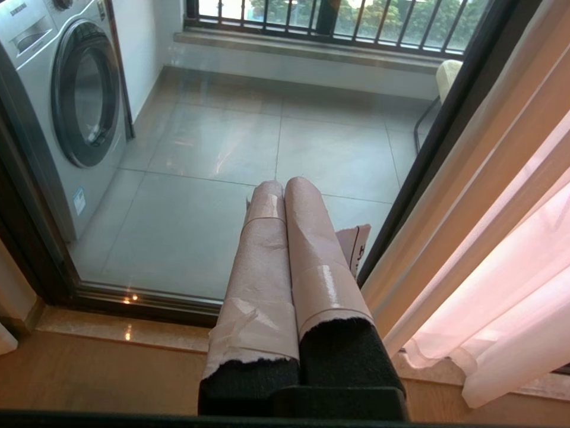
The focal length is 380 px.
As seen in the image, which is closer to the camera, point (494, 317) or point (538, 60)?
point (538, 60)

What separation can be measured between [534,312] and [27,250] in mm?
1172

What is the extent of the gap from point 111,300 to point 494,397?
1.02 metres

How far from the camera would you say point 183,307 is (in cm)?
104.6

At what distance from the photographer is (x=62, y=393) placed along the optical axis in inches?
35.69

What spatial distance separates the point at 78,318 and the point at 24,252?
0.25m

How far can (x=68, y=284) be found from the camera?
0.99 metres

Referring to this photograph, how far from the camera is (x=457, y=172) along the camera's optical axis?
0.48 meters

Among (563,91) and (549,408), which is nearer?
(563,91)

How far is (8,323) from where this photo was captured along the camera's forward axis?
97.1 centimetres

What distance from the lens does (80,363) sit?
0.96 m

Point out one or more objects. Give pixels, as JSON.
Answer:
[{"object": "washing machine", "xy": [61, 101]}]

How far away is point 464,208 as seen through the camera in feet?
1.76

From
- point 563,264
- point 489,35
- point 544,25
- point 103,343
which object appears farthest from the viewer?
point 103,343

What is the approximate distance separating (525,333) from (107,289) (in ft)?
3.44

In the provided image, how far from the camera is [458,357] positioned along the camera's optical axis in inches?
39.89

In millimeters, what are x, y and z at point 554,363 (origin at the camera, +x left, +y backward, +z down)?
(-544, -816, 304)

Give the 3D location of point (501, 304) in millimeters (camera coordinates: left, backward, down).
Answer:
(-450, -834, 188)
